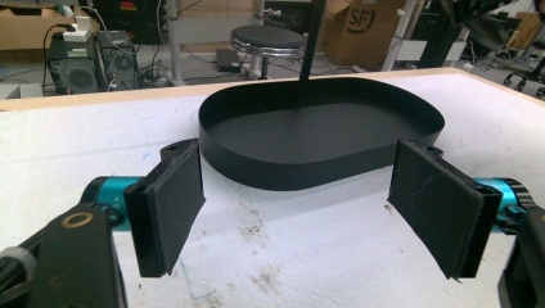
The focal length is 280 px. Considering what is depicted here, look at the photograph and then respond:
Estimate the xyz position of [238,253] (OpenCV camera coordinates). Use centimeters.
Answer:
(-2.4, 6.8, 19.2)

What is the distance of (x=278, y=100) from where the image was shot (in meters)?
0.372

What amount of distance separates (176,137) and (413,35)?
225.0cm

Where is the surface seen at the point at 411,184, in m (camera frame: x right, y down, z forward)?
(0.048, 0.010, 0.096)

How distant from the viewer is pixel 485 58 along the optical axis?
308.1 centimetres

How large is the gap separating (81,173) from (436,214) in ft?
0.849

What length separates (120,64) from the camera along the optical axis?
1409 millimetres

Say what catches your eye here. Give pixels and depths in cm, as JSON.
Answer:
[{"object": "tray wall", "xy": [289, 170], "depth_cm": 23.2}]

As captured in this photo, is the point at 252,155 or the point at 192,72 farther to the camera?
the point at 192,72

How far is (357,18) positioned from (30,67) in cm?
232.1

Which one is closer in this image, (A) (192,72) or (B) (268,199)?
(B) (268,199)

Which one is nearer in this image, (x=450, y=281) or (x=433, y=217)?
(x=433, y=217)

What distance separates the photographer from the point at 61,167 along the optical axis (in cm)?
23.7

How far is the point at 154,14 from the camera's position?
80.79 inches

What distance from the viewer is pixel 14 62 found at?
1.799 m

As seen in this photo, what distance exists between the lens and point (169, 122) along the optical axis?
0.319 metres

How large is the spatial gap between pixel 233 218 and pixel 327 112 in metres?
0.225

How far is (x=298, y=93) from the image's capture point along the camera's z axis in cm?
37.0
